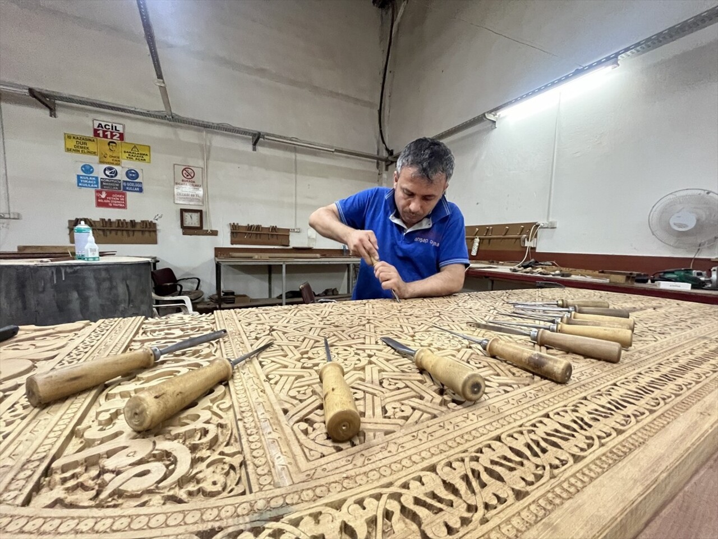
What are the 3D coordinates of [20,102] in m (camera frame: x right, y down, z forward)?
(-4.17, -2.06, 3.53)

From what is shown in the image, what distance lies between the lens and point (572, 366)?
62 centimetres

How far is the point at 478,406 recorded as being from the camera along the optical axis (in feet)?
1.53

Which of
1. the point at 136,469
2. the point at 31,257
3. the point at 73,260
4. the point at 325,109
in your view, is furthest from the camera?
the point at 325,109

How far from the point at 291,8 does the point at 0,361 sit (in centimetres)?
643

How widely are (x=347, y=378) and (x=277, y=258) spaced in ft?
13.2

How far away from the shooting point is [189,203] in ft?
14.4

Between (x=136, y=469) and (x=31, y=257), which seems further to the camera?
(x=31, y=257)

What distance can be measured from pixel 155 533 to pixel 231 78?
229 inches

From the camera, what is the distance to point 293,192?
517cm

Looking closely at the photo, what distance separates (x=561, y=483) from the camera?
0.32m

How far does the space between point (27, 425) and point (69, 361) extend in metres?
0.23

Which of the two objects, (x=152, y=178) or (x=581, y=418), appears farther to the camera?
(x=152, y=178)

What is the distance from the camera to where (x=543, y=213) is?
334 cm

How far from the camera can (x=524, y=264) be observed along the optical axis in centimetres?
329

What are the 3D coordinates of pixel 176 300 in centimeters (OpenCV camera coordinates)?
(-225, 38, 353)

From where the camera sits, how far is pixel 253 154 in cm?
484

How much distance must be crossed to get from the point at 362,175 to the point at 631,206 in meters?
4.26

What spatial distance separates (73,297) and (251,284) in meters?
3.25

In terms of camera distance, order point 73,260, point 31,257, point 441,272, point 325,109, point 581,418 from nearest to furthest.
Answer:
point 581,418 → point 441,272 → point 73,260 → point 31,257 → point 325,109

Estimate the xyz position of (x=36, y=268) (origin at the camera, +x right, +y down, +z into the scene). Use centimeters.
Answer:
(-188, -1, 166)

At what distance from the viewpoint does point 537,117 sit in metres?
3.44

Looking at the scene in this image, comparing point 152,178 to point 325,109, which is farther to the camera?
point 325,109
